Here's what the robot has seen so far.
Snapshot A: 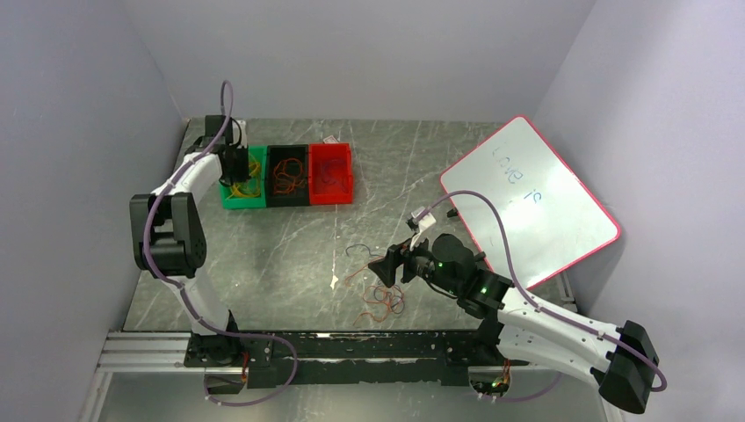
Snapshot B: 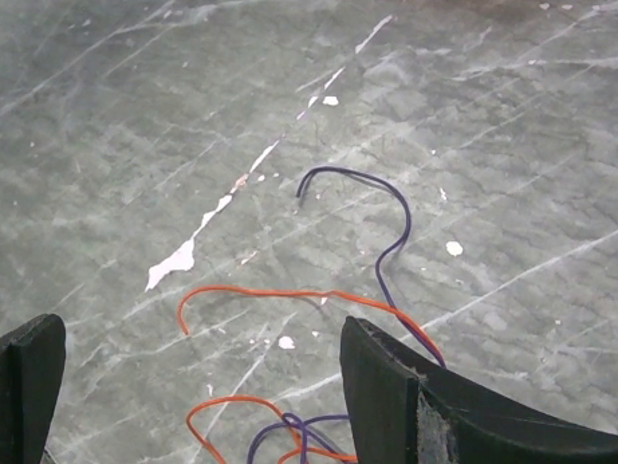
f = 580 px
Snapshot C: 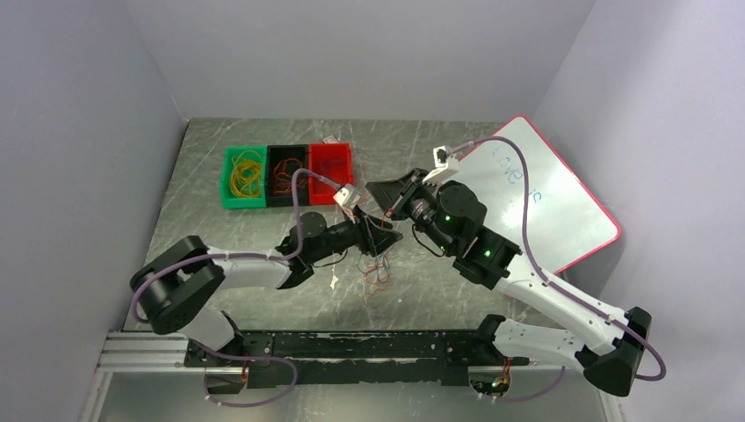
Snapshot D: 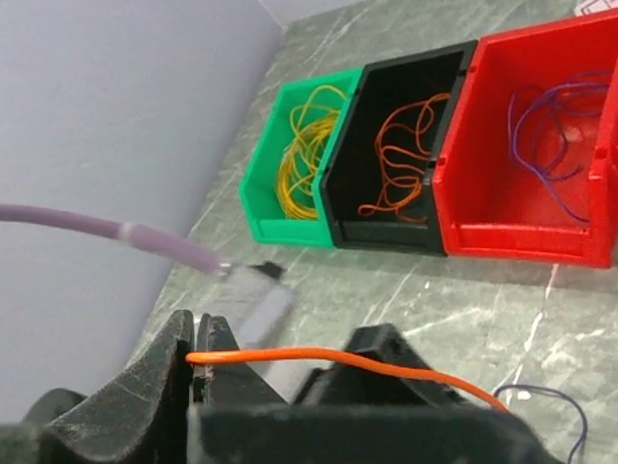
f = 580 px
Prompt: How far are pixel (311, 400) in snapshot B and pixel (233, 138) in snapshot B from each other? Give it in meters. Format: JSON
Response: {"result_m": 0.160}

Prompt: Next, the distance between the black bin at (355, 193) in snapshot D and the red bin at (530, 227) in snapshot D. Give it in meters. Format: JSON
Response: {"result_m": 0.184}

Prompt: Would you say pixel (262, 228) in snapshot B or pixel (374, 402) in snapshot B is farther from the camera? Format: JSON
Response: {"result": "pixel (262, 228) in snapshot B"}

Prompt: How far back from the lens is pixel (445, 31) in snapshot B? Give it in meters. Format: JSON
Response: {"result_m": 0.344}

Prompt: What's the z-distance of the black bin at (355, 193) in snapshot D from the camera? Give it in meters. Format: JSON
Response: {"result_m": 0.585}

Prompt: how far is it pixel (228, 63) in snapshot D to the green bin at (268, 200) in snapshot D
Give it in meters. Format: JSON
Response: {"result_m": 0.315}

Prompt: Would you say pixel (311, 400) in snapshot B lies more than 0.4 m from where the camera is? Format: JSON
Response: {"result": false}

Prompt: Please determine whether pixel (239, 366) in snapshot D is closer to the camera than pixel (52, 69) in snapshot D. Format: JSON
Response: {"result": true}

